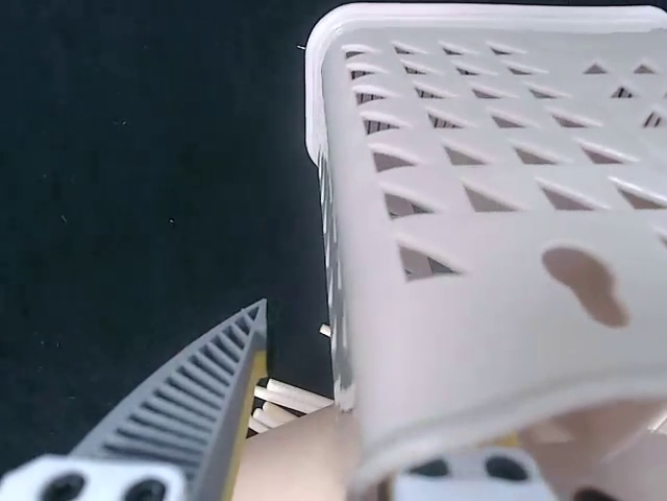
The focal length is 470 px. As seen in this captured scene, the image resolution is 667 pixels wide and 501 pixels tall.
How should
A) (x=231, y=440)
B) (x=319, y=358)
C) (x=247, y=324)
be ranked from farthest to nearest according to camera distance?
(x=319, y=358), (x=247, y=324), (x=231, y=440)

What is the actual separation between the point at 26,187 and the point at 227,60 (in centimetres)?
10.7

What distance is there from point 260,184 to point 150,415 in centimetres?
14.1

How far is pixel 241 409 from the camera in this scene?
3.98 inches

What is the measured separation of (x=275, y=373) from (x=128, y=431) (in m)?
0.152

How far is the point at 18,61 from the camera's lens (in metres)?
0.205

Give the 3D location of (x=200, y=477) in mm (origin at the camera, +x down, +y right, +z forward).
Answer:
(37, -19, 76)

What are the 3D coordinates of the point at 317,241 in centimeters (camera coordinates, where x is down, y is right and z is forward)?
(-0.1, -0.2, 22.1)

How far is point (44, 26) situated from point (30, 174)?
0.064 metres

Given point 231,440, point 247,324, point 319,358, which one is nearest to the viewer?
point 231,440

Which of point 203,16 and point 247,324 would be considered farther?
point 203,16

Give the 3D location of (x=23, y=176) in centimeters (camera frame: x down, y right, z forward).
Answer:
(-3.0, -13.3, 21.3)

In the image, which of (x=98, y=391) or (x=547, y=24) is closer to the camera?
(x=547, y=24)

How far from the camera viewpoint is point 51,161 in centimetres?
21.2

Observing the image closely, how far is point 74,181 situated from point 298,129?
0.103 meters

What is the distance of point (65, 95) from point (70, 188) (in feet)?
0.132

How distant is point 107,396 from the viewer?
232 mm

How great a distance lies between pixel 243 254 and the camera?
221mm

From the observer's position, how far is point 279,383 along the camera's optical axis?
231 millimetres

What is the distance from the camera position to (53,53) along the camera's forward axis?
205 mm

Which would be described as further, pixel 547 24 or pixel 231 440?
pixel 547 24

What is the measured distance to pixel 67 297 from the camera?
223 mm

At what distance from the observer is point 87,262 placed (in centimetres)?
22.0
